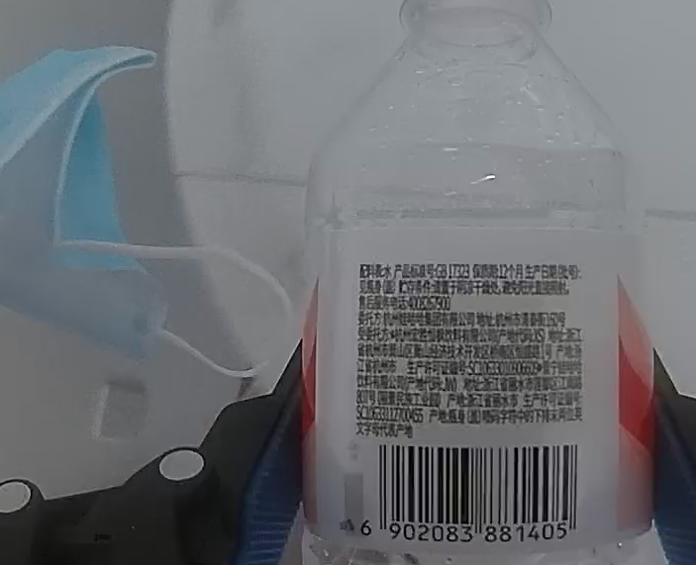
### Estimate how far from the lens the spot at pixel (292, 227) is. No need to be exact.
The camera is 13 inches from the spot at pixel (292, 227).

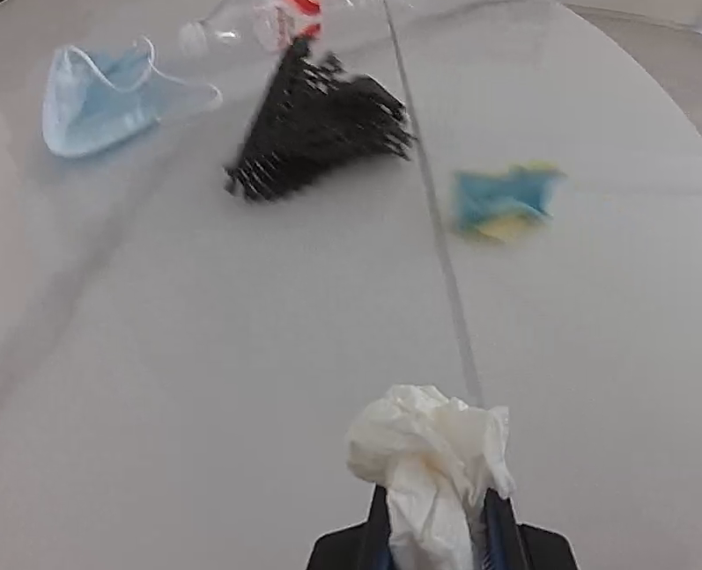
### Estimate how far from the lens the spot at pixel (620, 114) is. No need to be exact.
The camera is 15 inches from the spot at pixel (620, 114).

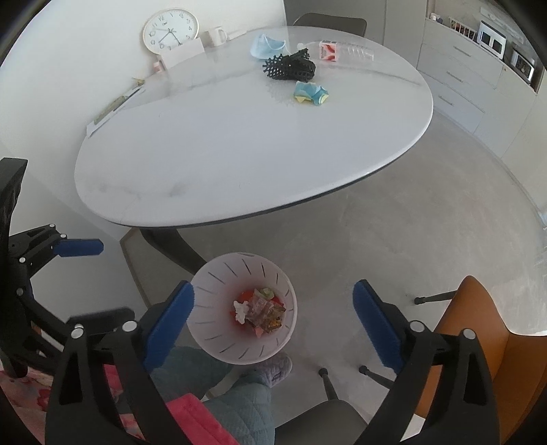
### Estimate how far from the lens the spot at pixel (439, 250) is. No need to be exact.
The camera is 36 inches from the spot at pixel (439, 250).

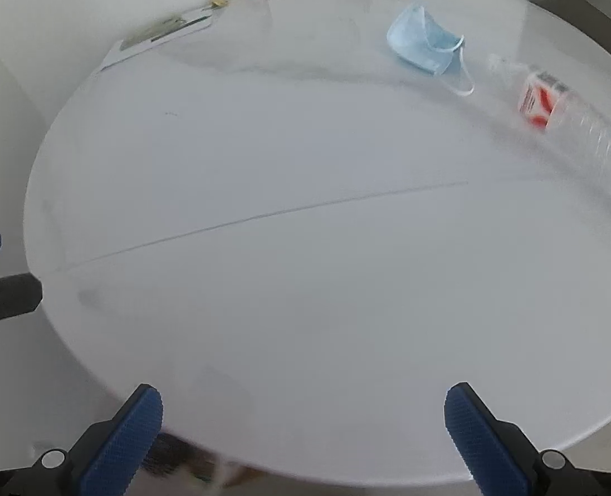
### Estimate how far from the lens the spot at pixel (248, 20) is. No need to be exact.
The camera is 24 inches from the spot at pixel (248, 20).

